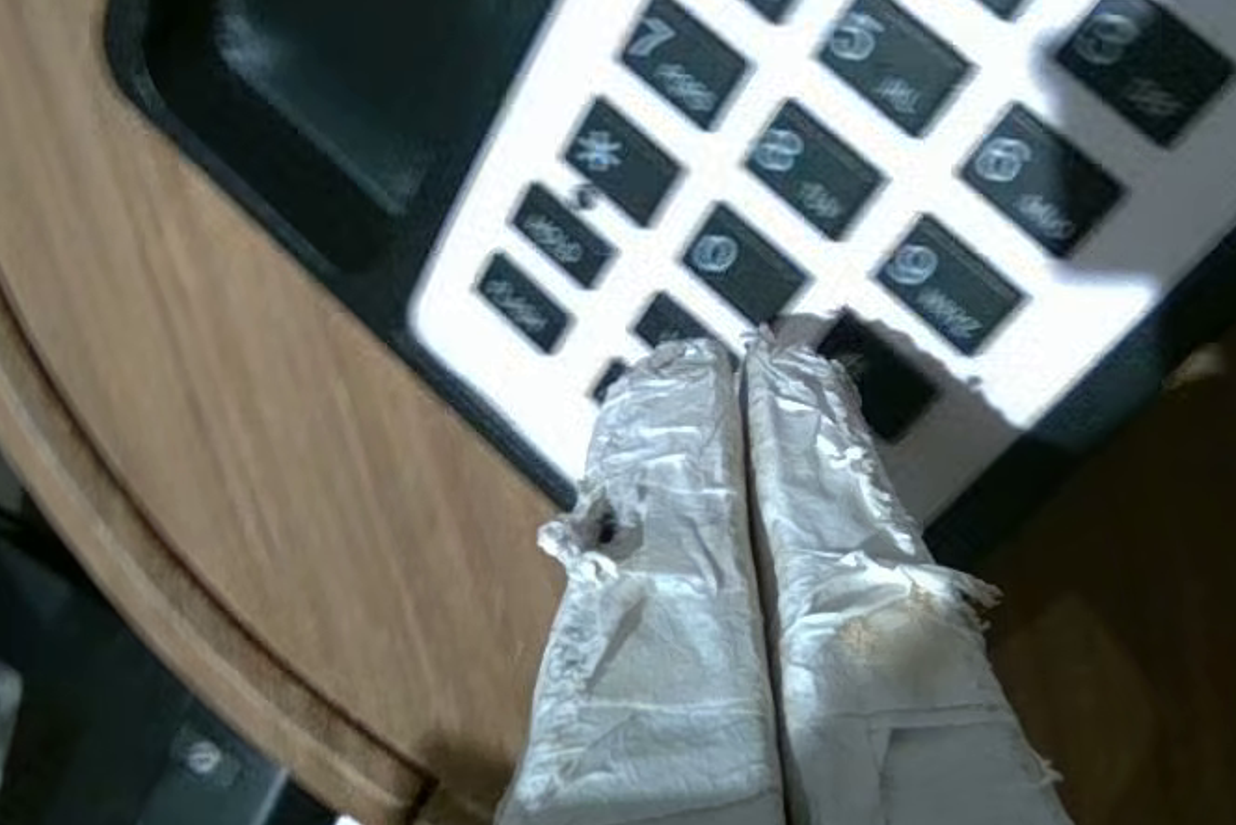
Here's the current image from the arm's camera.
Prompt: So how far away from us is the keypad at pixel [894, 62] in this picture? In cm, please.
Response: 12.3 centimetres

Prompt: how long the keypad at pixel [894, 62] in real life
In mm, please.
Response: 14 millimetres

